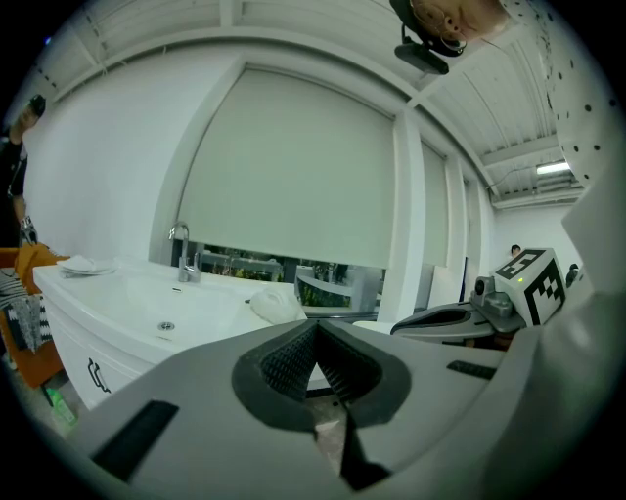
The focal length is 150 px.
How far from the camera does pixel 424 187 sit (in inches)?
41.46

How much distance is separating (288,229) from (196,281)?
55.7cm

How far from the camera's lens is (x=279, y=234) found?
2.816 ft

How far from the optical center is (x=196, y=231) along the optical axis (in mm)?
718

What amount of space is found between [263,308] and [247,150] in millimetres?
915

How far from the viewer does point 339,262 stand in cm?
97.7

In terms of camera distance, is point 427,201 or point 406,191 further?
point 427,201

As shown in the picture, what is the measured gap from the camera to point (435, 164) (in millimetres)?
1377

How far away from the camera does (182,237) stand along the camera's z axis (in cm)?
69.8

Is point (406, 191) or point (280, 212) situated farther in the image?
point (406, 191)

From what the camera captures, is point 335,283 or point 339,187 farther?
point 335,283

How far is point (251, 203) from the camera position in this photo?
80.7 centimetres

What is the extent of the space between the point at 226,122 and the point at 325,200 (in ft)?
2.887

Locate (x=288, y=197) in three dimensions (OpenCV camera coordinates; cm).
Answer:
(-16.0, -30.9, 86.7)

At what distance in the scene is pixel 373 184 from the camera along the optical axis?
105.2 cm

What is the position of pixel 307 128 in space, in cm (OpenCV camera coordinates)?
(-4.8, -86.4, 89.0)

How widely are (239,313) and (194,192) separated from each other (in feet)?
2.524

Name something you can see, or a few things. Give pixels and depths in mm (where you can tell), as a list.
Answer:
- black handle (101,376)
- chrome tap (183,257): 505 mm
- white sink cabinet (59,318)
